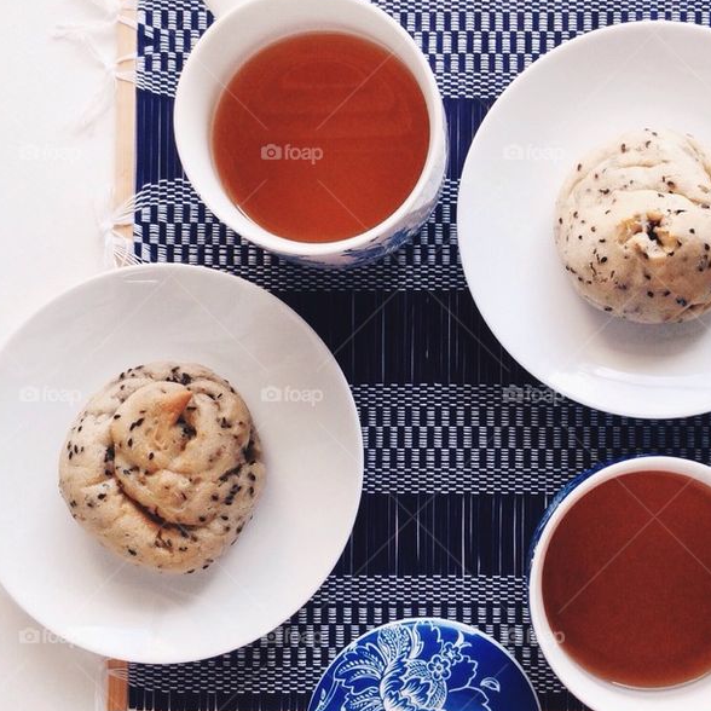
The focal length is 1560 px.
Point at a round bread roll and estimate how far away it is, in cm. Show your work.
Position in the image: (163, 466)
Edge pixels: (154, 567), (173, 364)
Apparent span = sqrt((173 - 154)^2 + (567 - 364)^2) = 204 px
Actual span: about 7.4 cm
Depth = focal length * actual span / apparent span = 1560 * 7.4 / 204 = 56.6 cm
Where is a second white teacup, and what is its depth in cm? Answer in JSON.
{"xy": [260, 32], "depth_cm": 54.5}
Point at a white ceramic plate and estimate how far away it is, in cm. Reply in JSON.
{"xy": [91, 362], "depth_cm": 58.5}
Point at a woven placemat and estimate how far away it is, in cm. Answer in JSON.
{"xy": [489, 405], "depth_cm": 60.6}
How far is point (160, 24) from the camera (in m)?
0.61
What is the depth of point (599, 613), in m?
0.56
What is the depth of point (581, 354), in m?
0.57
